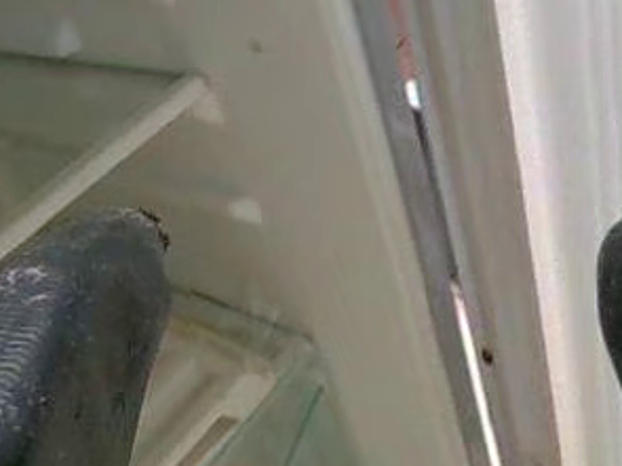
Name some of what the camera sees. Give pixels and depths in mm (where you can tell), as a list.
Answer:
- cabinet [389,79]: 336 mm
- fridge shelf [51,154]

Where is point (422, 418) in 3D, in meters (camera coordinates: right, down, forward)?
(0.064, 0.104, 0.478)

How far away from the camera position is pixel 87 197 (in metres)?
0.505

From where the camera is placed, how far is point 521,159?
31.2 cm

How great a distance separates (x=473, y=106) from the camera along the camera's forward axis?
12.49 inches

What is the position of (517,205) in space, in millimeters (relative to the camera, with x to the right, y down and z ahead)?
(82, -11, 333)

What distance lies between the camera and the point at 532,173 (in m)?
0.309

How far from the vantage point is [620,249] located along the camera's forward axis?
0.322ft

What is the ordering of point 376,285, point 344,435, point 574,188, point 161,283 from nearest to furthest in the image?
point 161,283
point 574,188
point 376,285
point 344,435

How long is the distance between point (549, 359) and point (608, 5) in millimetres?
218

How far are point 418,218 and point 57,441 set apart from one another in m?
0.320

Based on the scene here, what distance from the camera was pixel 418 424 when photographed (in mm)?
486

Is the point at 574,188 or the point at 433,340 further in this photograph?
the point at 433,340

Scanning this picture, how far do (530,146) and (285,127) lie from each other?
0.390ft

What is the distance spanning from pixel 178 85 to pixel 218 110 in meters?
0.022

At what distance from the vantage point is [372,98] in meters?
0.339

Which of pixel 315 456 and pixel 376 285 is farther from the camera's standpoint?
pixel 315 456

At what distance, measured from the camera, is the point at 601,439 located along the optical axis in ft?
1.241
